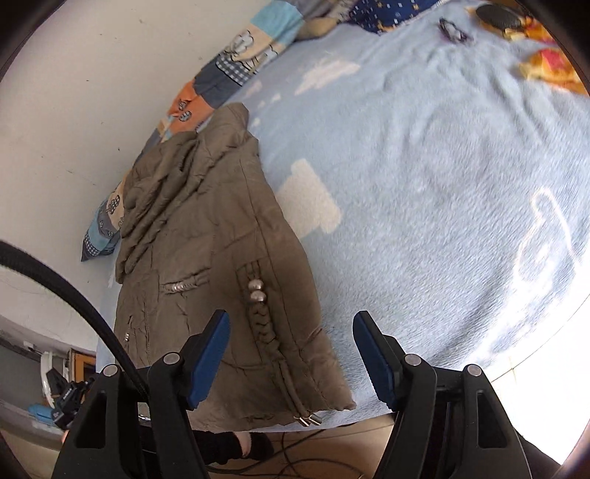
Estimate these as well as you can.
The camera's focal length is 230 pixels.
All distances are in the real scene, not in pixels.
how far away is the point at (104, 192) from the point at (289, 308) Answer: Approximately 66.8 inches.
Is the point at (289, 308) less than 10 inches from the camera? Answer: yes
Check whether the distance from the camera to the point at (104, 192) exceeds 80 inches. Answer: no
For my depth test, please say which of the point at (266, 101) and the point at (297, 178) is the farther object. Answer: The point at (266, 101) is more distant.
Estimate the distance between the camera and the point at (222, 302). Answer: The camera is 6.9 inches from the point at (222, 302).
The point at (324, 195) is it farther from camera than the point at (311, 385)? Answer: yes
